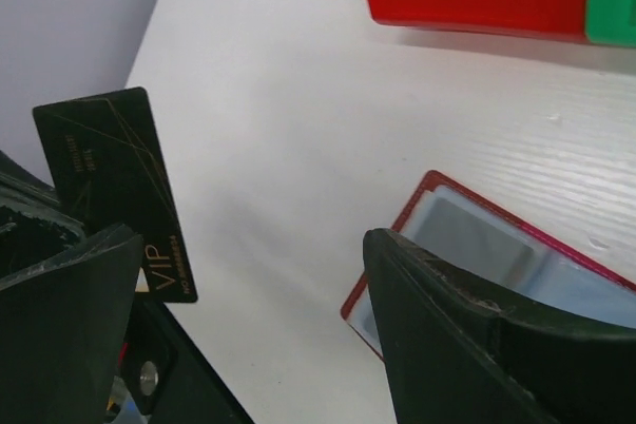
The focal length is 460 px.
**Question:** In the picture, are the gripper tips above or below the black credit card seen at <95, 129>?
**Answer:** The gripper tips appear below the black credit card seen at <95, 129> in the picture.

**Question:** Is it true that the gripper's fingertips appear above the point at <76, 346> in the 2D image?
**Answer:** Yes.

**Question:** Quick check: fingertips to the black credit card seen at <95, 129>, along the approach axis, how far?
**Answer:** 4.0 cm more.

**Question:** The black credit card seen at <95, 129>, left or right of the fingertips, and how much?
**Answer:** 5.7 cm to the left or so.

